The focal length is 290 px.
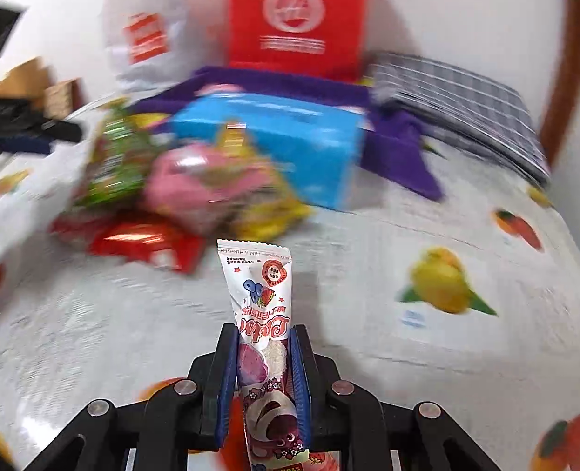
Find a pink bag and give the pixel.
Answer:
(193, 180)

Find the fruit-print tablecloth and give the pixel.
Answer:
(398,269)

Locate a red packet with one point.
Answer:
[147, 241]

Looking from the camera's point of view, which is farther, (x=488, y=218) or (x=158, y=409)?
(x=488, y=218)

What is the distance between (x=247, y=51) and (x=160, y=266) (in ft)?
1.43

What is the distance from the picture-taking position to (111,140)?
160mm

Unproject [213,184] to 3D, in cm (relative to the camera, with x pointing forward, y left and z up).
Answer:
(15.8, 4.3, 3.0)

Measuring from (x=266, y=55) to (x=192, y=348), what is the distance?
18.76 inches

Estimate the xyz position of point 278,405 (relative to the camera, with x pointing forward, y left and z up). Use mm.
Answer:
(94, 3, -63)

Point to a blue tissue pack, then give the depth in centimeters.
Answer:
(273, 138), 20.6 centimeters

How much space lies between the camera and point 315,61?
418 mm

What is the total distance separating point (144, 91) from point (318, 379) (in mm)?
580

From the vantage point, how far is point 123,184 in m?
0.15

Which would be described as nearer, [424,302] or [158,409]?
[158,409]

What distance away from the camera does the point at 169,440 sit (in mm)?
50

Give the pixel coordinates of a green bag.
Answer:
(114, 162)

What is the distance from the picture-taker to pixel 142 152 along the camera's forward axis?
16.8 cm

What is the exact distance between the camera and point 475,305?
0.564ft

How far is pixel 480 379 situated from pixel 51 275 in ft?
0.98

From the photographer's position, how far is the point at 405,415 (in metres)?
0.07

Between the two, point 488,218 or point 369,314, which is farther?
point 488,218

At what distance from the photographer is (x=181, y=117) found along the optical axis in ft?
0.72
